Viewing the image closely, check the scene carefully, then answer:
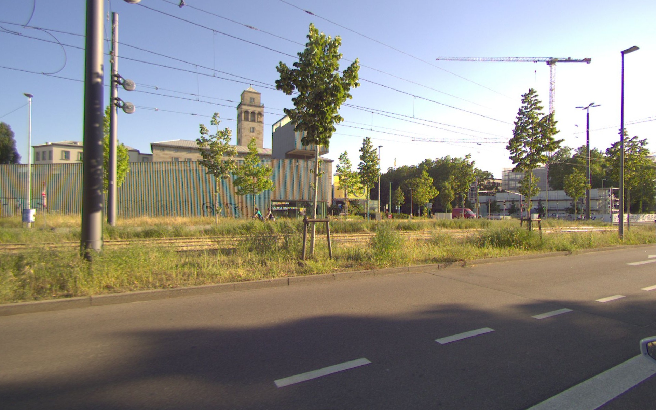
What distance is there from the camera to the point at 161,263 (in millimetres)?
7035

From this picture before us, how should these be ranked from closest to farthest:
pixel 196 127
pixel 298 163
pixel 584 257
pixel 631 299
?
pixel 631 299
pixel 584 257
pixel 196 127
pixel 298 163

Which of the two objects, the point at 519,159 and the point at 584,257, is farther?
the point at 519,159

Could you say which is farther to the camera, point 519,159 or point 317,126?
point 519,159

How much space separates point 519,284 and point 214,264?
19.9ft

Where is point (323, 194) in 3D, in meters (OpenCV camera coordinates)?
(-0.96, -1.58, 42.92)

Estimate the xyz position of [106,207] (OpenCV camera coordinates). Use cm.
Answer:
(-1799, 4, 2695)

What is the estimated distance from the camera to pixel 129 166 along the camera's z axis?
109 ft

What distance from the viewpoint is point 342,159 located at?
39.3m

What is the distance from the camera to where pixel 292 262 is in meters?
7.62

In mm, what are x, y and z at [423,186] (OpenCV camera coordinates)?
(13005, -2765, 46845)

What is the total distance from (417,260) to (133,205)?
3314 centimetres

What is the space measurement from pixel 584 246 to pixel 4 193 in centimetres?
4108

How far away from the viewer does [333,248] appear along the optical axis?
9386 mm

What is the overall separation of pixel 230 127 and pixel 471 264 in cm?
1358

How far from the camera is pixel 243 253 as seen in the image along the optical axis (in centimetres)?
873

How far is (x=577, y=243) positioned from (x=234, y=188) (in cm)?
3239

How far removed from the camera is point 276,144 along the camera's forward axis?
47.0 metres

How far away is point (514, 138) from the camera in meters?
13.6

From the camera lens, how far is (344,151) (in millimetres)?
39427

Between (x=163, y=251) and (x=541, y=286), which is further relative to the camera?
(x=163, y=251)

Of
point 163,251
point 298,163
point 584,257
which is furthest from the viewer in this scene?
point 298,163

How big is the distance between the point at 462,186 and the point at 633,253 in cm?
1701
